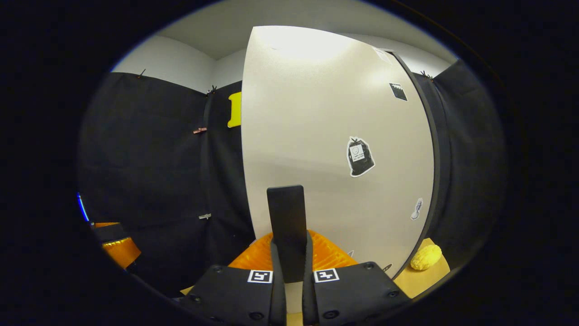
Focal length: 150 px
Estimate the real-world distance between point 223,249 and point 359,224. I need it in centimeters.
The distance from point 223,249 to point 359,224 is 98.7cm.
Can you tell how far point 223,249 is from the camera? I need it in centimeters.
From the lens, point 223,249 is about 75.2cm away.
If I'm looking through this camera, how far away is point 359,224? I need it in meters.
In this image, the depth of point 359,224 is roughly 0.146m.
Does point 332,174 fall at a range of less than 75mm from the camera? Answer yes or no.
No.
